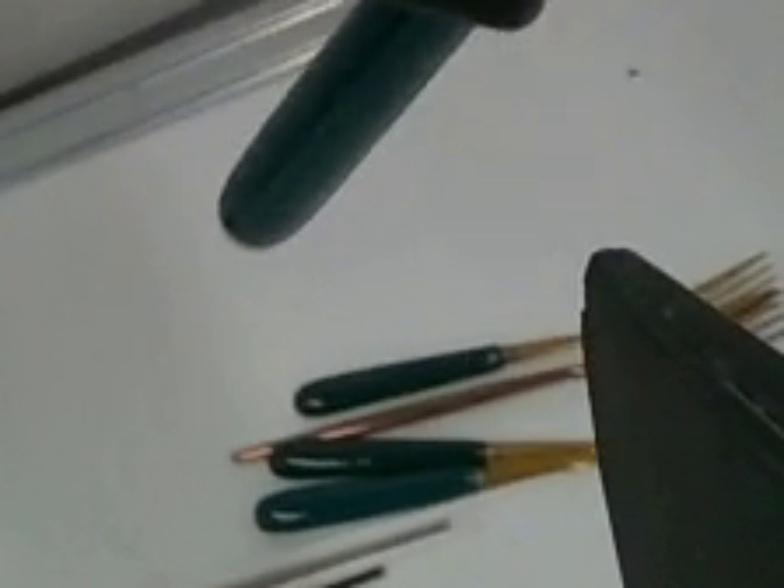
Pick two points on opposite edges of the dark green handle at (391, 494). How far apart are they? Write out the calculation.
Real size ≈ 8.5 cm
Endpoints: (255, 514), (481, 482)
Apparent size = √((481 − 255)² + (514 − 482)²) = 228 px
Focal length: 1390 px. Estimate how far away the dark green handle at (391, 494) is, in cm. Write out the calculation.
Distance = focal length × real size ÷ apparent size = 1390 × 8.5 ÷ 228 = 51.8 cm
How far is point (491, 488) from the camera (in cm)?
50.6
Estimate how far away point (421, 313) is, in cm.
56.6
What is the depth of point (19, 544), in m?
0.536
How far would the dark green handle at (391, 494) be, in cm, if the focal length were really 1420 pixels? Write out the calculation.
Distance = focal length × real size ÷ apparent size = 1420 × 8.5 ÷ 228 = 52.9 cm
